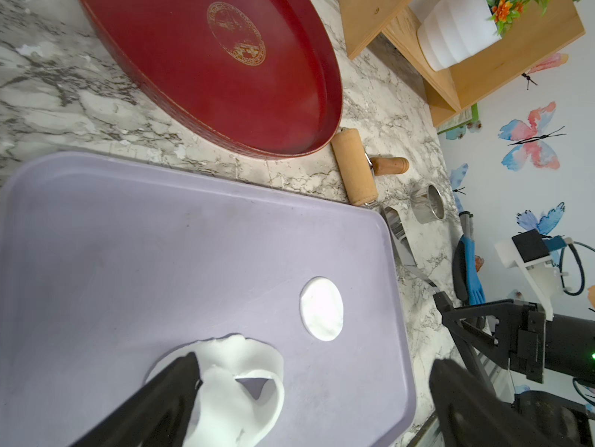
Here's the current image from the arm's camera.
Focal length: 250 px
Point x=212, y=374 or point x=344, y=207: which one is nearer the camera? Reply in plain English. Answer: Point x=212, y=374 is closest.
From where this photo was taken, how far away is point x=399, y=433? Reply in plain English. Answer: I'd say 29.2 centimetres.
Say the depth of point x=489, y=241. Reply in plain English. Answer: Roughly 64.4 centimetres from the viewpoint.
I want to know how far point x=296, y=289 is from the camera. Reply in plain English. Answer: Somewhere near 26.1 centimetres.
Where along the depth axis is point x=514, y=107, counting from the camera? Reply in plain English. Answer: That's 60.8 centimetres.
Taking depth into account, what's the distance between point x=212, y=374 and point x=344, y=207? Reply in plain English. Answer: My estimate is 22.8 centimetres.
